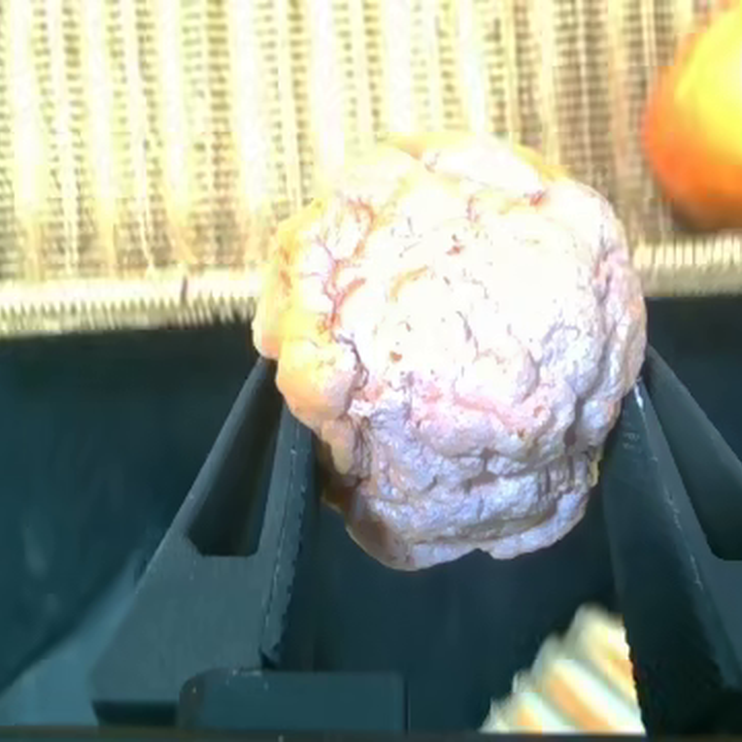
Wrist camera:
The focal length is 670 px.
I'm curious how wide the lumpy bread roll at <448, 318> is. Answer in mm. Roughly is fine. Answer in a sentence. In reality, the lumpy bread roll at <448, 318> is 47mm wide.
